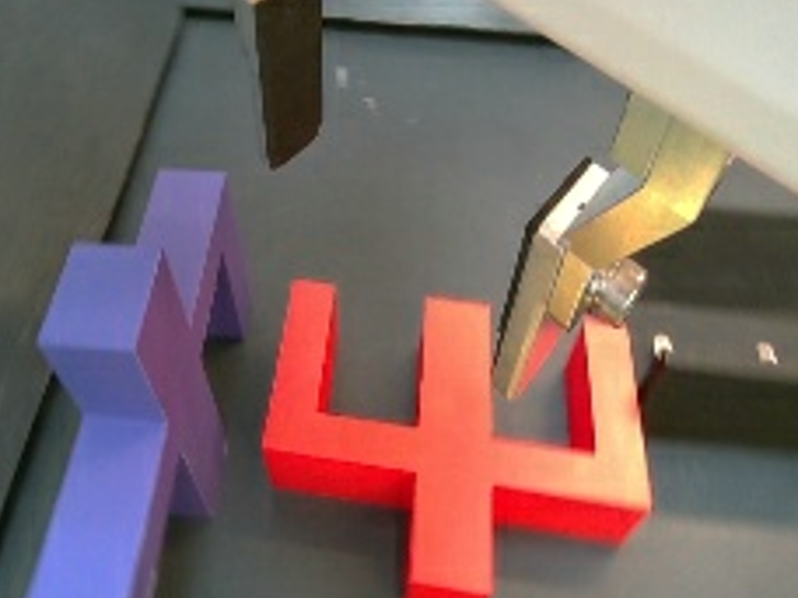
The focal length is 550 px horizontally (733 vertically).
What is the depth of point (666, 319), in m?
0.28
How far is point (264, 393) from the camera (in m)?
0.27
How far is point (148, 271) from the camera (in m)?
0.17
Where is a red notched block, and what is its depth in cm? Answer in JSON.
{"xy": [456, 477], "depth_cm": 21.8}
